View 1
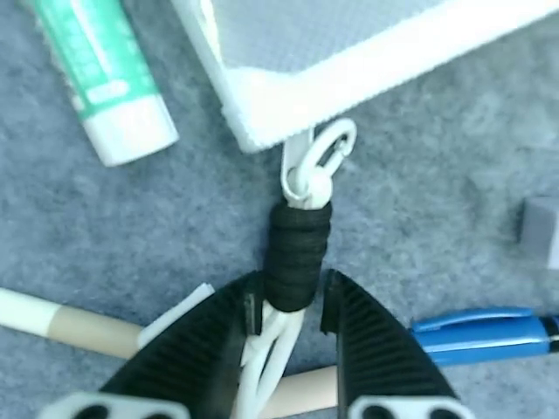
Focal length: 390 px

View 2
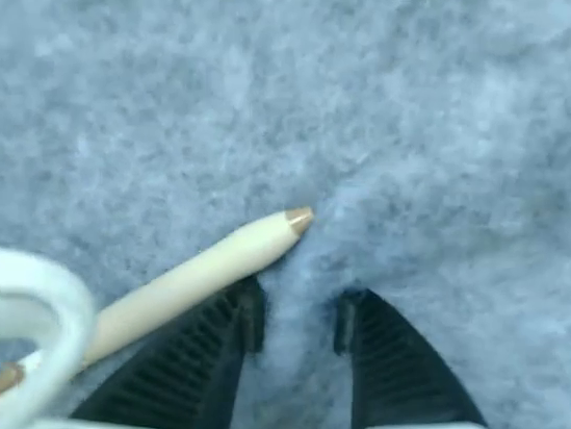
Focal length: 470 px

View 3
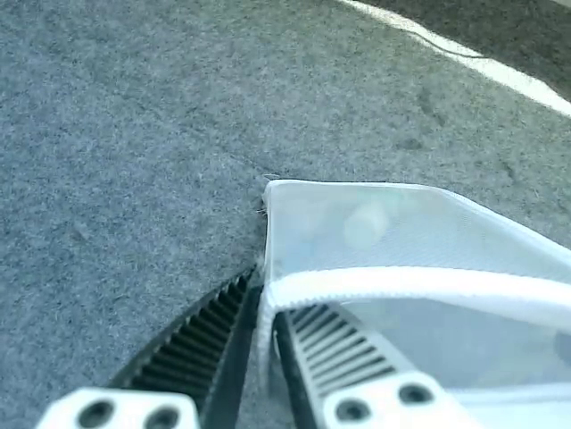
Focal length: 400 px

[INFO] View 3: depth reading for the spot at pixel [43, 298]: 26 centimeters
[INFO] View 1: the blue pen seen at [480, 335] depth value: 12 centimeters
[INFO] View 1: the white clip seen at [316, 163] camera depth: 11 centimeters
